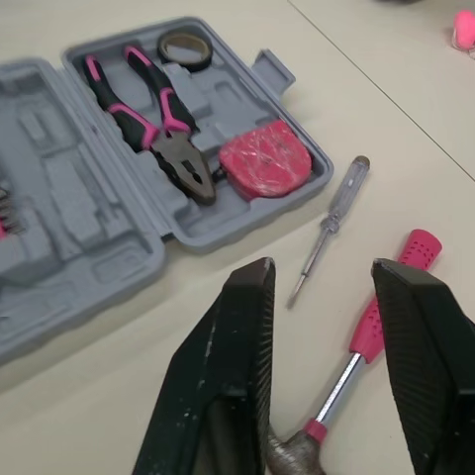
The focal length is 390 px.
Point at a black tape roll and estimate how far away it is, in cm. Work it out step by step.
Position in the image: (179, 44)
Opposite edges: (160, 40), (211, 58)
Span in the image = sqrt((211 - 160)**2 + (58 - 40)**2) = 54 px
Physical span ~ 4.1 cm
Distance = focal length * physical span / span in the image = 390 * 4.1 / 54 = 29.6 cm
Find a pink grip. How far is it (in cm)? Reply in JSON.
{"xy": [424, 246], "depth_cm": 25.6}
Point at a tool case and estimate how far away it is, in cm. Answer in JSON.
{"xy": [95, 205], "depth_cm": 22.2}
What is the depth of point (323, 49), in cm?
35.5
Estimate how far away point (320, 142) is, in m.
0.30
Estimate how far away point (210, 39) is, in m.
0.30
